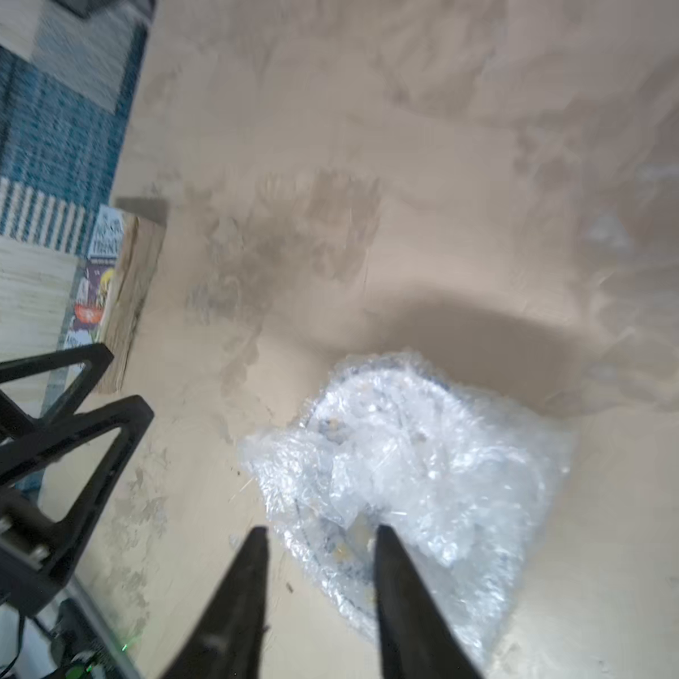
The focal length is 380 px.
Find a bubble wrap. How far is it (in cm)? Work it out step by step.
Position in the image: (420, 454)
Edges: (261, 432), (524, 559)
Span in pixels = sqrt((524 - 261)^2 + (559 - 432)^2) = 292 px
Actual span: about 15.8 cm
Distance from the camera = focal length * actual span / span in pixels = 380 * 15.8 / 292 = 20.6 cm
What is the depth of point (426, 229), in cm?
27.0
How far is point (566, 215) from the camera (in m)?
0.223
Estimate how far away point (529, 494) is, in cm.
15.8
